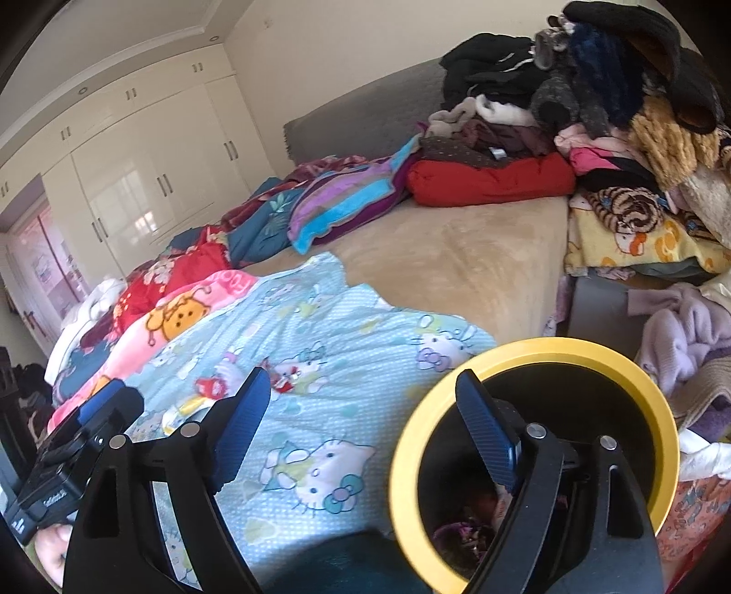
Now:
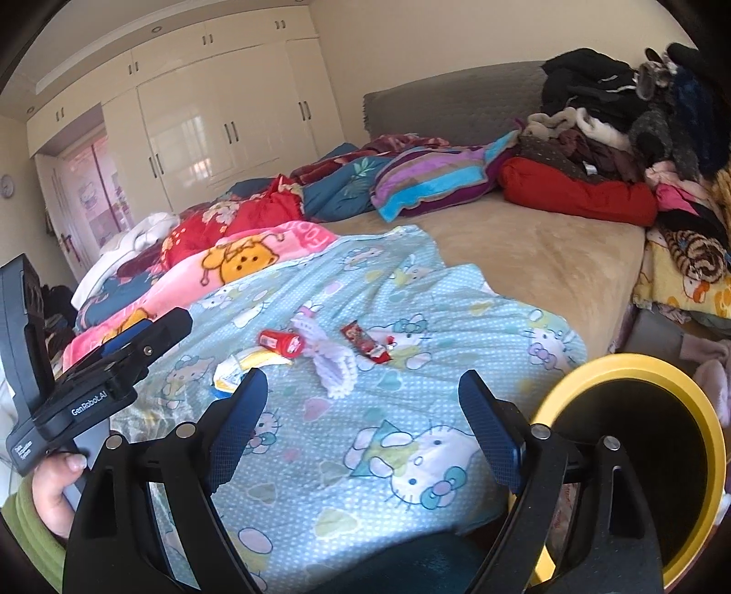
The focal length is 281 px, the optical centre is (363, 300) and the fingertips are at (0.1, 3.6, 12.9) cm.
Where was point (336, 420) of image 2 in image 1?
[253, 446]
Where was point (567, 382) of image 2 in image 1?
[445, 382]
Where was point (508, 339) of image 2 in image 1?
[395, 350]
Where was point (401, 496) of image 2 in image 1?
[305, 504]
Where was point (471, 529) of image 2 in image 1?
[391, 529]
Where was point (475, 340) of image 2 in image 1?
[364, 357]
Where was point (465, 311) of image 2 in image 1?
[356, 331]
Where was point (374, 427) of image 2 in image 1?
[279, 448]
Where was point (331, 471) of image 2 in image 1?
[250, 488]
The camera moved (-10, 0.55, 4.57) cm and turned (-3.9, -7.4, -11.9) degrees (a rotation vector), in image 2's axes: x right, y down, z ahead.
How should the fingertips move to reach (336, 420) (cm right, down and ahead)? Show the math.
Same point in image 1: (253, 446)
Lens distortion: too large to triangulate
Estimated depth ≈ 27.4 cm
Right of the camera ≈ -2.8 cm
Down from the camera ≈ 12.5 cm
From the fingertips = (right, down, depth) − fingertips = (-2.8, 12.5, 27.4) − (0.1, 3.6, 12.9) = (-2.9, 8.9, 14.5) cm
Is that point where the fingertips would close? no
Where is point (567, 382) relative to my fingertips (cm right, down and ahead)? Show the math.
Same point in image 1: (445, 382)
Lens distortion: too large to triangulate
Estimated depth ≈ 20.7 cm
Right of the camera ≈ 19.4 cm
Down from the camera ≈ 7.8 cm
From the fingertips = (right, down, depth) − fingertips = (19.4, 7.8, 20.7) − (0.1, 3.6, 12.9) = (19.3, 4.2, 7.8) cm
Is that point where the fingertips would close? no
